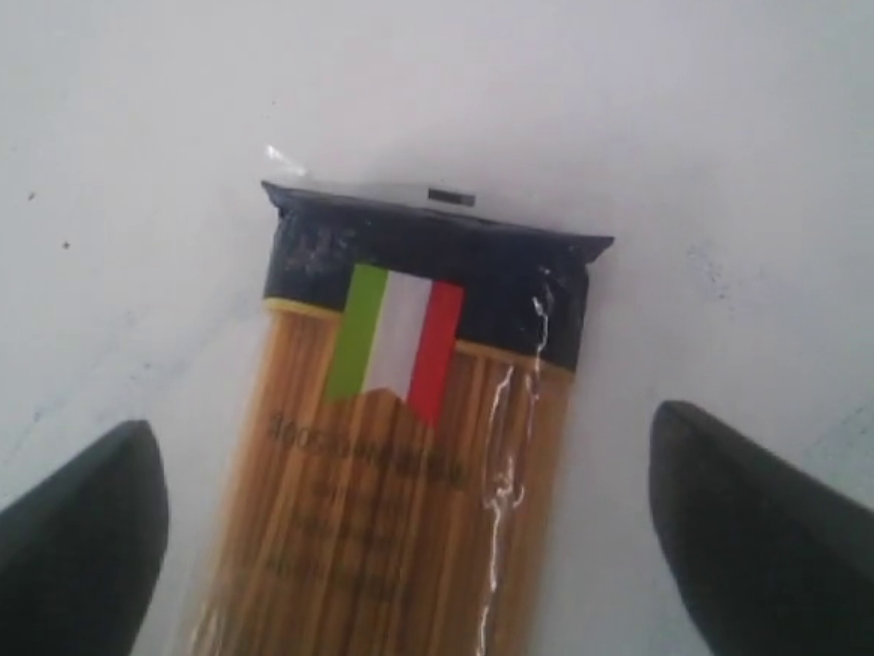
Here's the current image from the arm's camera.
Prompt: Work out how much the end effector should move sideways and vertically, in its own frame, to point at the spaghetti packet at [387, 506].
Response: Left by 0.002 m, down by 0.043 m.

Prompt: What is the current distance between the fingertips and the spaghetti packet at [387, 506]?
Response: 0.064 m.

